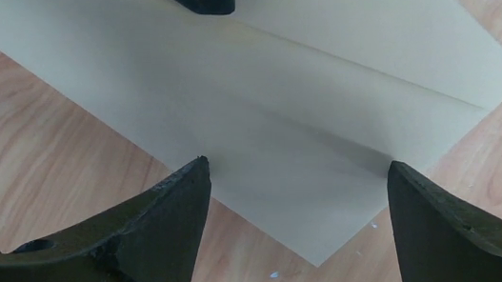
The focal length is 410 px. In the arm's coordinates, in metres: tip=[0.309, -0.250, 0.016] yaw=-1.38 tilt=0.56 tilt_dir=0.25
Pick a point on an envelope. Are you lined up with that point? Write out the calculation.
Envelope: pixel (311, 88)
Where the gripper would land: (299, 163)
Error right in the image ≈ 0.004 m
Error up in the image ≈ 0.029 m
Image right, in the arm's axes = (cos(yaw), sin(yaw)) = (cos(-1.38), sin(-1.38)) = (0.190, -0.982)
Image up, in the arm's axes = (-sin(yaw), cos(yaw)) = (0.982, 0.190)
Move = error right × image right + error up × image up = 0.004 × (0.190, -0.982) + 0.029 × (0.982, 0.190) = (0.029, 0.002) m
Target = tip + move = (0.309, -0.250) + (0.029, 0.002) = (0.338, -0.248) m
Length of the move = √(0.029² + 0.002²) = 0.029 m
Lined up (within 0.02 m)? 0.029 ≥ 0.02, so no
